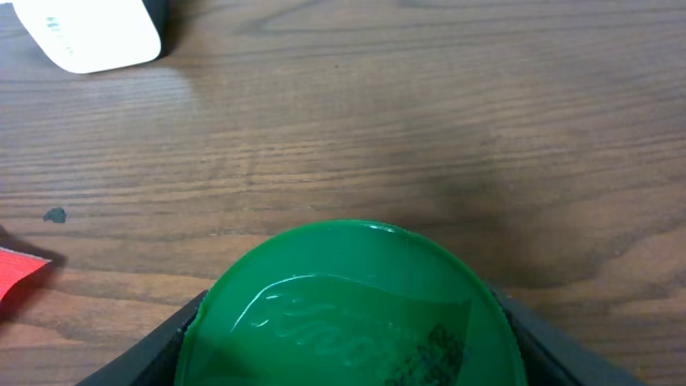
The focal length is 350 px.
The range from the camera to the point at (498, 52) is 24.9 cm.
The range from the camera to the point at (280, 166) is 21.1 cm.
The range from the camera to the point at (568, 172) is 18.9 cm.
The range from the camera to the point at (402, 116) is 22.4 cm.
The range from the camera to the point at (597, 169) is 18.8 cm.
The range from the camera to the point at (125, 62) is 27.6 cm.
